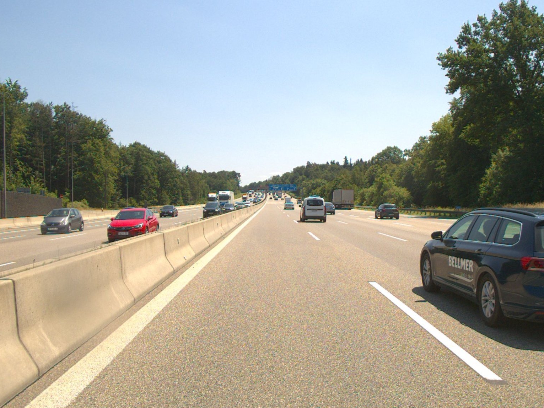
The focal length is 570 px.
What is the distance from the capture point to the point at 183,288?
9879mm

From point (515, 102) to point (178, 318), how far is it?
69017mm

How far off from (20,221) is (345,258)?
149ft

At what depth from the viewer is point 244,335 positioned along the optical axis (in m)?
6.63

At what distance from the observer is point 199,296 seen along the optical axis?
9059mm

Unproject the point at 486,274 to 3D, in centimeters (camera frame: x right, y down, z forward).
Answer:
(275, 86, 729)

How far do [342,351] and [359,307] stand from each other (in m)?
2.51

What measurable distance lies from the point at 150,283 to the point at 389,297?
3921mm

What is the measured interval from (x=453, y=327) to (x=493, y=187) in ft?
250

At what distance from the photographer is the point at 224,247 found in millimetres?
18772

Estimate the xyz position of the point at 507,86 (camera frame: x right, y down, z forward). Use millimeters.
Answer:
(26288, -12521, 63334)

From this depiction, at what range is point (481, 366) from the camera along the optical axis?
5.29 metres

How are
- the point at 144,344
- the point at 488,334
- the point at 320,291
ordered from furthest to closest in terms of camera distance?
the point at 320,291, the point at 488,334, the point at 144,344

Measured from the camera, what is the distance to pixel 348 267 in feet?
43.2

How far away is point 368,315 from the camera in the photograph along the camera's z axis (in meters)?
7.77

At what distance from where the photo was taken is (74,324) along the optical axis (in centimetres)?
600

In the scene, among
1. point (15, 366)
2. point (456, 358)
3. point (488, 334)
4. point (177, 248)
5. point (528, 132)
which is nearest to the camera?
point (15, 366)

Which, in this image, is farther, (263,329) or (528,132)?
(528,132)

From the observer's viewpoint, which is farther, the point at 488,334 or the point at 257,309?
the point at 257,309

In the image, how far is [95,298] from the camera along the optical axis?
22.8 ft

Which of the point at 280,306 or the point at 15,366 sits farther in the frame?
the point at 280,306

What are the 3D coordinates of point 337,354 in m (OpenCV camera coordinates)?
(0.66, 1.44, 5.75)

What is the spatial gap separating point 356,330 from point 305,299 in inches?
80.9
